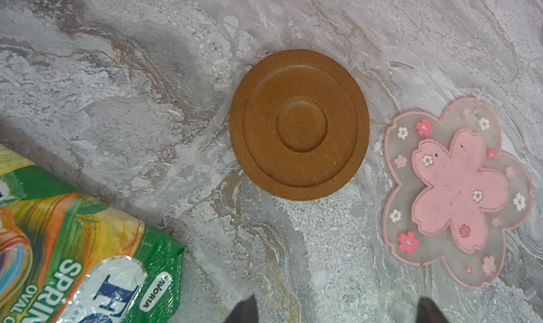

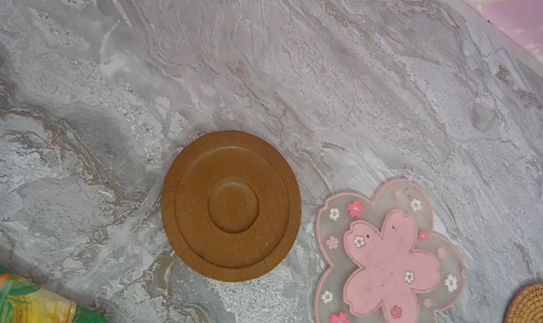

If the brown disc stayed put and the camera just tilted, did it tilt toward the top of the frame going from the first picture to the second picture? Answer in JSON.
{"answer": "yes"}
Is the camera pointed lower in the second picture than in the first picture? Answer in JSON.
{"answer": "no"}
